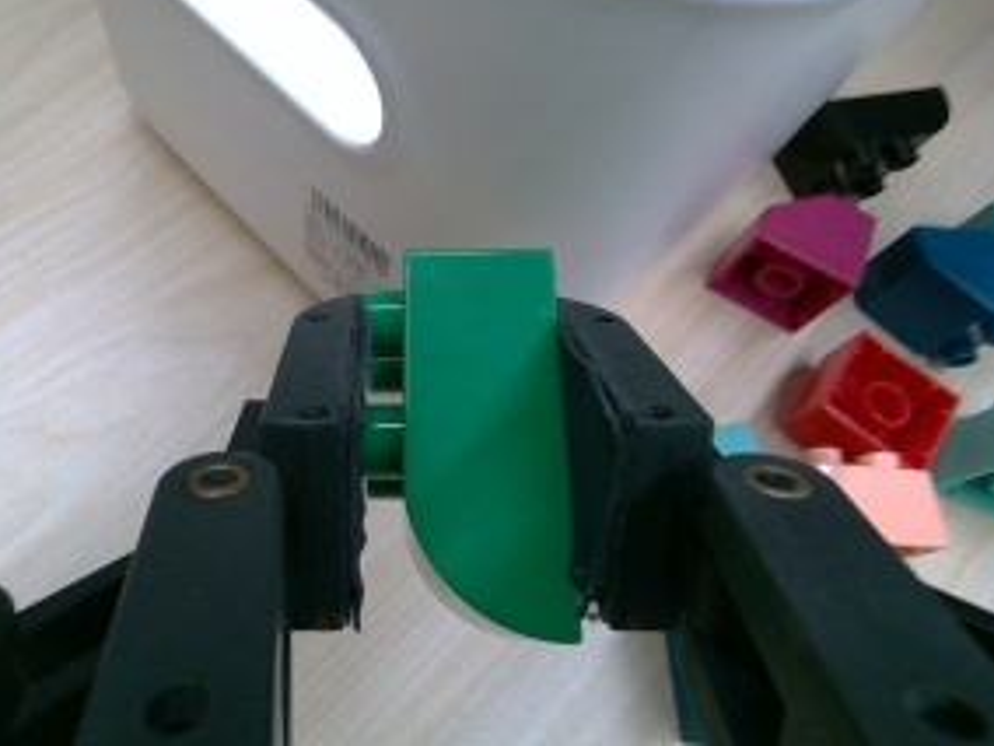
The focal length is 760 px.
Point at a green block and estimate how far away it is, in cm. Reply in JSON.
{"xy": [488, 492], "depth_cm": 9.0}
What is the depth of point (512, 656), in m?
0.19
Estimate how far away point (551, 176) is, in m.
0.12
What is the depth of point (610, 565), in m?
0.08
